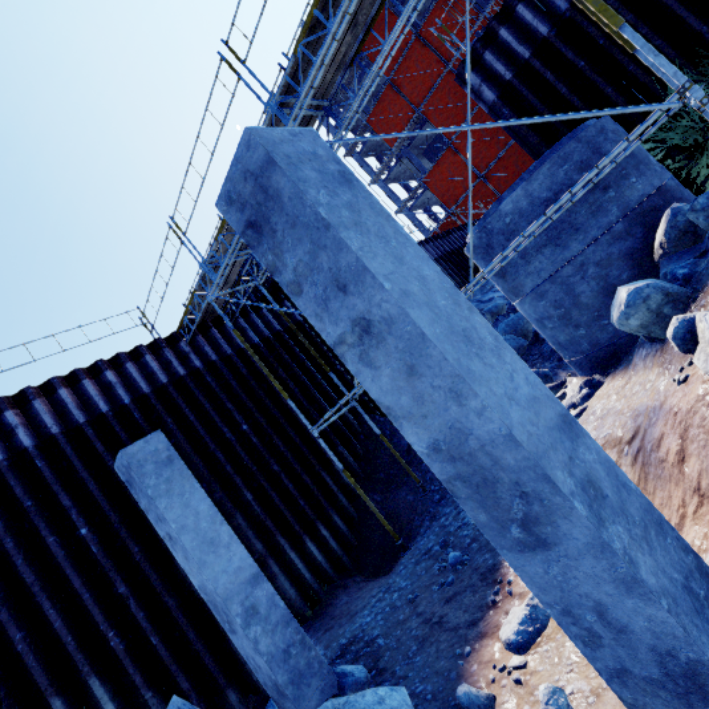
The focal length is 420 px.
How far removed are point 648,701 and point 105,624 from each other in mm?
8497

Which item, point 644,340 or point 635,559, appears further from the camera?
point 644,340

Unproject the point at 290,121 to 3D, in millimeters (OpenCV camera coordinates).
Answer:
(-1045, -3772, 6701)

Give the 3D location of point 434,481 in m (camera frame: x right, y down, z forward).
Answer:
(1.89, 2.98, 10.23)

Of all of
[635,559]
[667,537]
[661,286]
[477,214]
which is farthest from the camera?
[477,214]

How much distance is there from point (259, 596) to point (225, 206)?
5.19 m

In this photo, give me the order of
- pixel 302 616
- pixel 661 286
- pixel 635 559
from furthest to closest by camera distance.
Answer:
pixel 302 616 > pixel 661 286 > pixel 635 559

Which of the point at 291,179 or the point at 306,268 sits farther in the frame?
the point at 306,268

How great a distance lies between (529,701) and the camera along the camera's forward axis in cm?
371

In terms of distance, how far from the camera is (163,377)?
1057 centimetres

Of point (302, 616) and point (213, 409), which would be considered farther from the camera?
point (213, 409)

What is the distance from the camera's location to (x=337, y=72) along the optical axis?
7393 mm

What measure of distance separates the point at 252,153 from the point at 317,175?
40 centimetres

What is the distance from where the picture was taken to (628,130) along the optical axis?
8.81m

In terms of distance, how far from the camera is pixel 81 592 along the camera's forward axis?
7.66m

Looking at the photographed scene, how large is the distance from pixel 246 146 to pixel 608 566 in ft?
9.68

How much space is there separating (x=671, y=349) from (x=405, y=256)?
11.6 ft

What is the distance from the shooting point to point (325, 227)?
92.2 inches

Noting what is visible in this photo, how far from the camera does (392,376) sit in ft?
8.09

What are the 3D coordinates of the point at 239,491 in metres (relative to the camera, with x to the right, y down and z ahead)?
(-2.73, 3.23, 10.14)

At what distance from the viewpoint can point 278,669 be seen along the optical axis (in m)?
5.46

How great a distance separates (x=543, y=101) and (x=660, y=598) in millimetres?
10371

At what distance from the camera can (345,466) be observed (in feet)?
39.9
